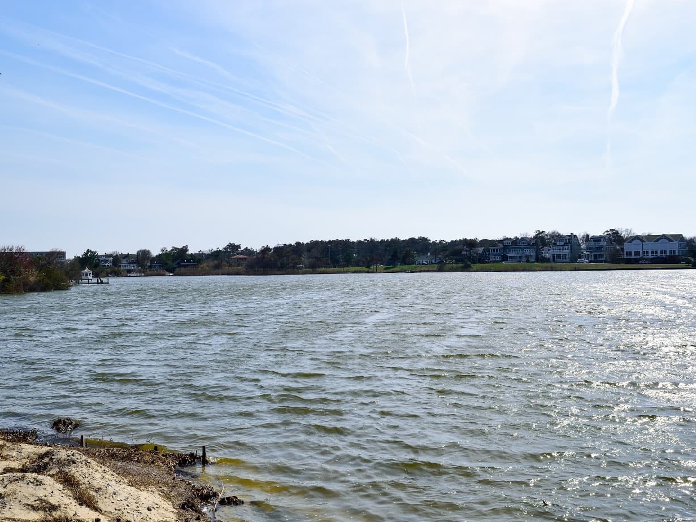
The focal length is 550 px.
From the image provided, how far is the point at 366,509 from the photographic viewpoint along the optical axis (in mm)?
8625

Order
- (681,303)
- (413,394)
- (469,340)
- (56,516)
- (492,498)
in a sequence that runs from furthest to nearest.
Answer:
(681,303) → (469,340) → (413,394) → (492,498) → (56,516)

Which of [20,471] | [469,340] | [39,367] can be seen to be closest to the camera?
[20,471]

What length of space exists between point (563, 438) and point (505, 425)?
1.36 meters

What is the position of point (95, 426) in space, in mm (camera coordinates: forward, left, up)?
(12898, 6194, -4067)

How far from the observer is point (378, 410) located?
14710mm

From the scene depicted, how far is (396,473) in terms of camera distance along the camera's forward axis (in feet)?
33.6

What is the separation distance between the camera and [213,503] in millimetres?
8339

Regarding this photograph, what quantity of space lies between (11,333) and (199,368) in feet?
65.4

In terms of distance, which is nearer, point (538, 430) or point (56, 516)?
point (56, 516)

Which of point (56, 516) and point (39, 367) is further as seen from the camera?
point (39, 367)

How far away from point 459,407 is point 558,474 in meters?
4.86

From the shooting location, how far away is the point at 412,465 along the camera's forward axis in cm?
1064

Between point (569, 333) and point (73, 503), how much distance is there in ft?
97.9

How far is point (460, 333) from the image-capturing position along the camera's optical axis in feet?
103

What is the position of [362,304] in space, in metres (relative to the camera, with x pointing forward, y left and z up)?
(55.11, -1.45, -4.45)

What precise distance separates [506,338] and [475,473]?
20.1m

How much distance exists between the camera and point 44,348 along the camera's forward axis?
2676 cm

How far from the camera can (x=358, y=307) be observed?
52200 mm

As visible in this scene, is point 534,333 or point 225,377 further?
point 534,333

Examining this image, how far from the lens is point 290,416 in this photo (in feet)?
46.5

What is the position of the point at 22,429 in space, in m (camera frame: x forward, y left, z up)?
(12.28, 7.66, -3.96)

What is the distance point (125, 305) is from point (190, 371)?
44.4m
